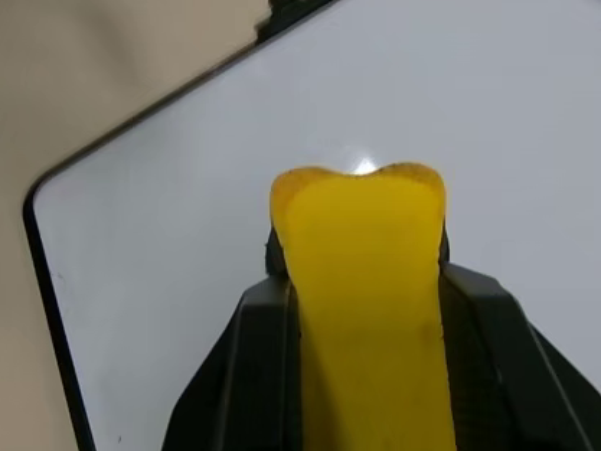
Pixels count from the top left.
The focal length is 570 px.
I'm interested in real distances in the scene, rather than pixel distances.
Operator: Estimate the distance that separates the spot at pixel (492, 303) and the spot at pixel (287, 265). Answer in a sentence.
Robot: From the spot at pixel (492, 303) to the spot at pixel (287, 265) it is 3.3 cm.
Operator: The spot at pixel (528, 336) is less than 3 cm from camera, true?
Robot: No
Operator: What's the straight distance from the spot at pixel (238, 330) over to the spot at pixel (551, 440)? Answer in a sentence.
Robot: The actual distance between the spot at pixel (238, 330) and the spot at pixel (551, 440) is close to 4.1 cm.
